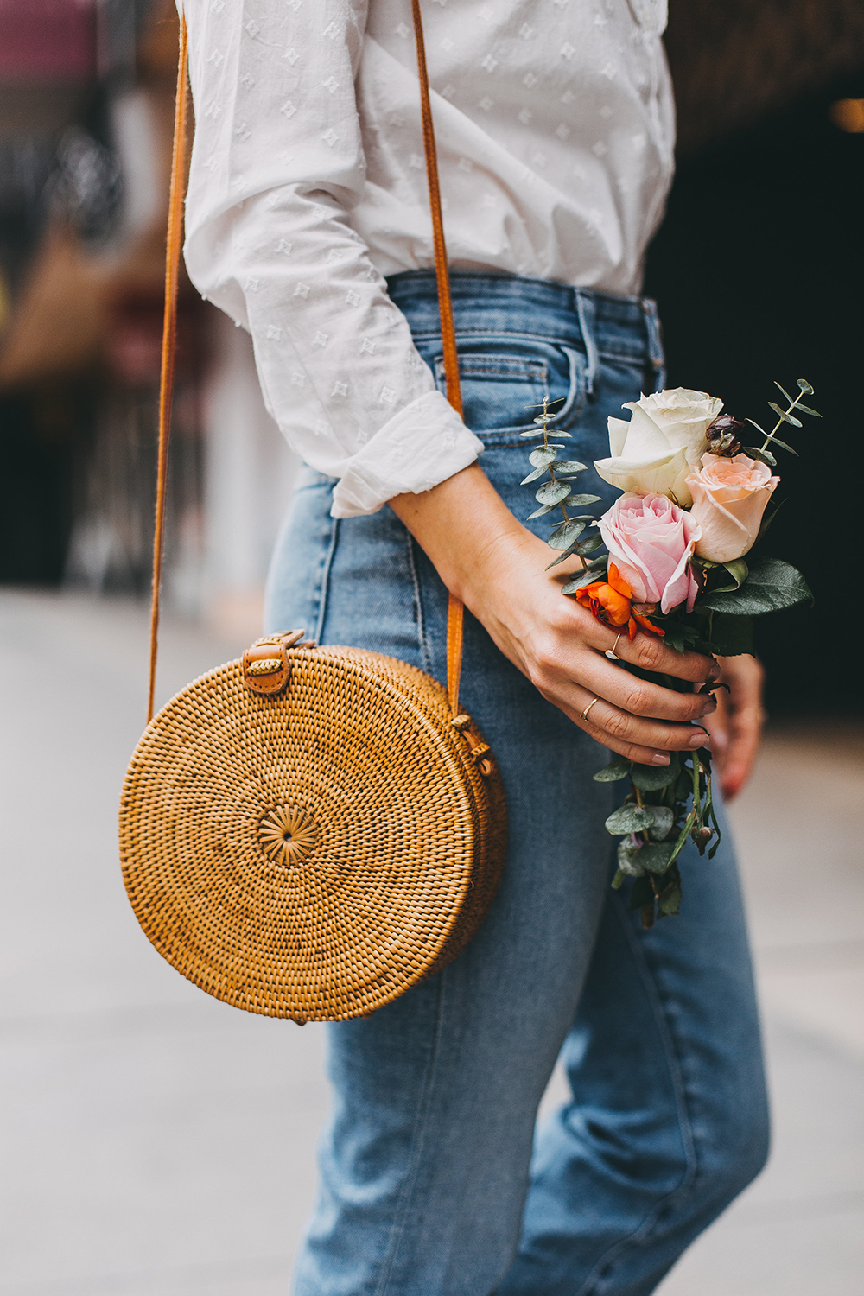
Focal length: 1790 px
* **depth of the round rattan bag:** 96.7cm
* **lens-to-belt loop near (x=587, y=333) distance:** 101.8cm
* **measured depth of the bouquet of flowers:** 85.6cm
* **distance camera to the blouse cuff:** 93.9cm
* **the spot at (x=758, y=594) or the spot at (x=644, y=1083) in front:** the spot at (x=758, y=594)
